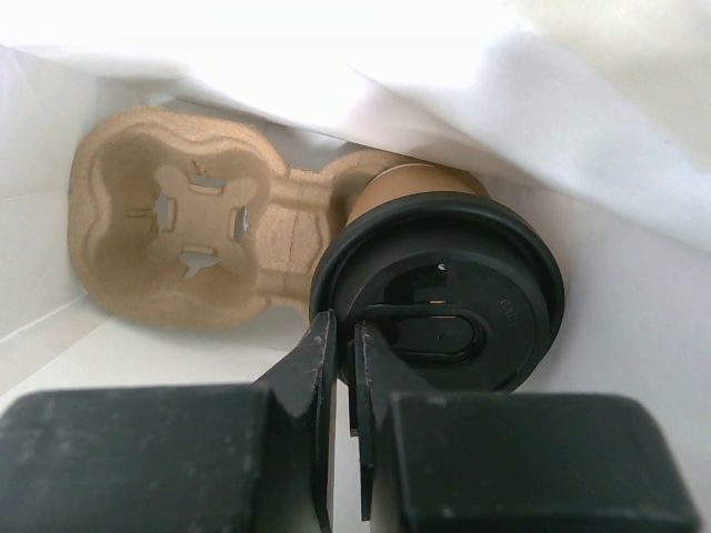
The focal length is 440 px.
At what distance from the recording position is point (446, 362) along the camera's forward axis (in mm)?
151

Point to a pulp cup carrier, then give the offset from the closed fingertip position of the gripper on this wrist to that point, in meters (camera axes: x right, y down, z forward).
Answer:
(189,222), offset (-0.093, -0.043, 0.100)

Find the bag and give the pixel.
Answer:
[623,311]

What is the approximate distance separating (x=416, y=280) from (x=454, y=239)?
1.8 centimetres

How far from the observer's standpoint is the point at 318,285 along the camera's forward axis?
14.7 cm

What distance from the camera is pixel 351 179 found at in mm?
222

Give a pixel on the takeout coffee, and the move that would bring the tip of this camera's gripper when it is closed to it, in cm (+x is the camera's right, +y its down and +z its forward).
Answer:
[444,289], offset (3.0, -1.1, -1.2)

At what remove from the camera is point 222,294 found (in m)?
0.247

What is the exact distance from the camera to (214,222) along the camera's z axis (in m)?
0.248

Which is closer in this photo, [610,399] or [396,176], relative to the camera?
[610,399]

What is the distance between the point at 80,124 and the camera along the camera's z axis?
0.671ft

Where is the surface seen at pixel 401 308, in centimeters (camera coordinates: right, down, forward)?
(1.4, 1.3, 13.8)

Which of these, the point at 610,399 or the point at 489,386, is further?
the point at 489,386

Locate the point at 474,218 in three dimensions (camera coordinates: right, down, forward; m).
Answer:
(0.037, -0.015, 0.136)

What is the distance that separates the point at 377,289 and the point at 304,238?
10.5 centimetres

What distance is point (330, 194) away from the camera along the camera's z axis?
225 millimetres

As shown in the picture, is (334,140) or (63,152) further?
(334,140)

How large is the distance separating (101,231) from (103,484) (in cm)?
22.9

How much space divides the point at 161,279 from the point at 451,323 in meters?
0.173

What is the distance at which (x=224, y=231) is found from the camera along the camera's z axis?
250 mm
